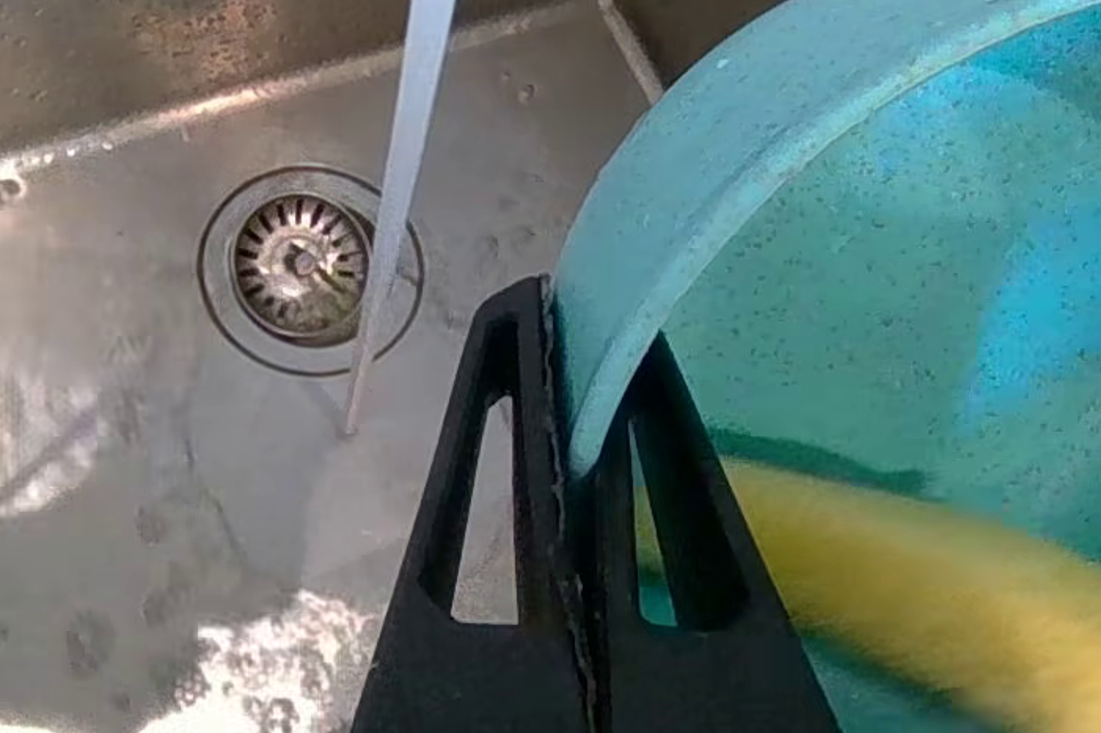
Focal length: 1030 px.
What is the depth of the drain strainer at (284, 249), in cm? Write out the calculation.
Real size ≈ 10.6 cm
Edge pixels: (268, 365), (297, 167)
Size in the image = √((297 - 268)² + (365 - 167)²) = 200 px
Distance from the camera = focal length · real size / size in the image = 1030 · 10.6 / 200 = 54.6 cm
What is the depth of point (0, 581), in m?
0.452
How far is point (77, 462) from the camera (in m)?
0.475
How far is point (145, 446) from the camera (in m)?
0.486
